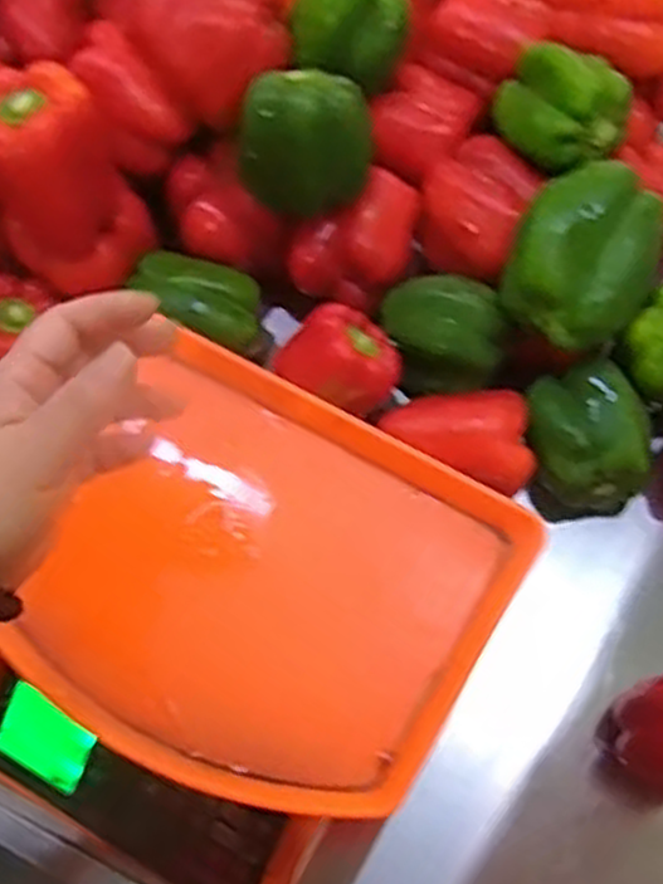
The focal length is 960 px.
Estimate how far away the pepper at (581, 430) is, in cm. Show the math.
Edge pixels: (589, 360), (589, 518)
Actual span ≈ 10.4 cm
Span in pixels = 518 − 360 = 158 px
Depth = focal length × actual span ÷ span in pixels = 960 × 10.4 ÷ 158 = 63.2 cm
